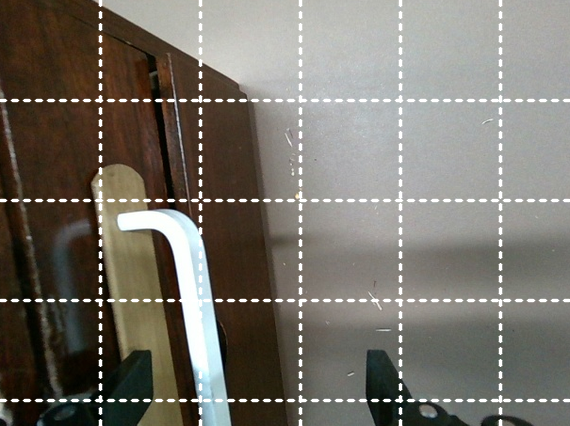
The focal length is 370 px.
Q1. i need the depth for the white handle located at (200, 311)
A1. 14.6 cm

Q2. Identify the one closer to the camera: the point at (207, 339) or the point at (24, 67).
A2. The point at (24, 67)

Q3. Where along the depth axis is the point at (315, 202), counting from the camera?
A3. 28.2 cm

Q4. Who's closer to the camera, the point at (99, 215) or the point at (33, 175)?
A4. The point at (33, 175)

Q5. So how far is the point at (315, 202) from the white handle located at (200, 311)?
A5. 15.5 cm

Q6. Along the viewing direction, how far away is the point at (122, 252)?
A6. 15.0 cm

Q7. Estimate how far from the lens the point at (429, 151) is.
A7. 25.4 cm

